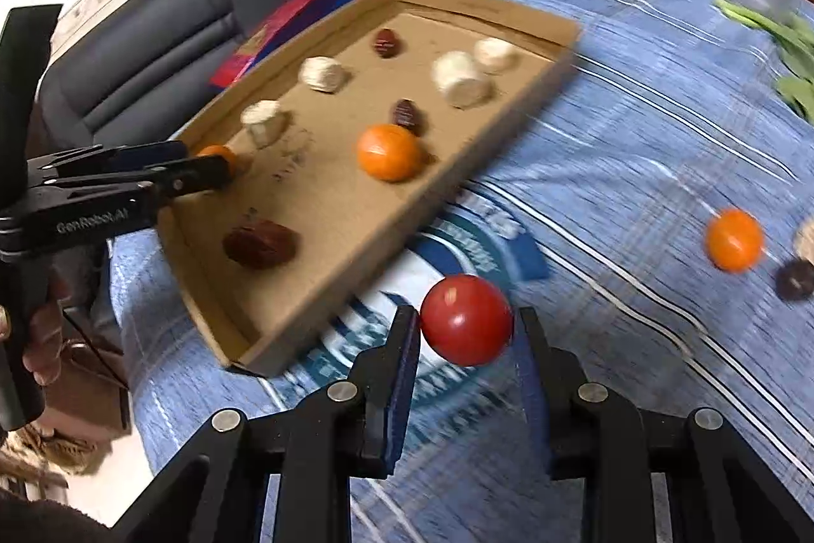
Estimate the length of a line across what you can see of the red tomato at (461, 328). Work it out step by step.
Physical span: about 2.6 cm
Edge pixels: (444, 358), (489, 282)
Apparent span = sqrt((489 - 444)^2 + (358 - 282)^2) = 88 px
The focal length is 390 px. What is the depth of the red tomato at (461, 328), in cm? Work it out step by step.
Distance = focal length * physical span / apparent span = 390 * 2.6 / 88 = 11.5 cm
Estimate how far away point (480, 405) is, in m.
0.16
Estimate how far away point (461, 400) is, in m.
0.16
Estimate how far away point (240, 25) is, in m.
0.86
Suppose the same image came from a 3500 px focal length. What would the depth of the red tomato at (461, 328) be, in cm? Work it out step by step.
Distance = focal length * physical span / apparent span = 3500 * 2.6 / 88 = 103.4 cm
